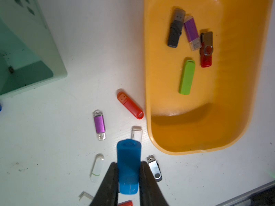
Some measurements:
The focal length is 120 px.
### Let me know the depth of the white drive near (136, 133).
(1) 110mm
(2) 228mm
2

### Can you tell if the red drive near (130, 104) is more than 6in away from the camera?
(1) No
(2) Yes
2

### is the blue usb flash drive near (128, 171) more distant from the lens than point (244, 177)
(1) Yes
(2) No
2

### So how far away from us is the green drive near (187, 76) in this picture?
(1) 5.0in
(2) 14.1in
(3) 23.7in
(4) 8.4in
4

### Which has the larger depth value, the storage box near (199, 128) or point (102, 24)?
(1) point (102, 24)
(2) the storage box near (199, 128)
2

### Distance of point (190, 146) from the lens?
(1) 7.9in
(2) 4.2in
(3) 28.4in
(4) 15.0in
1

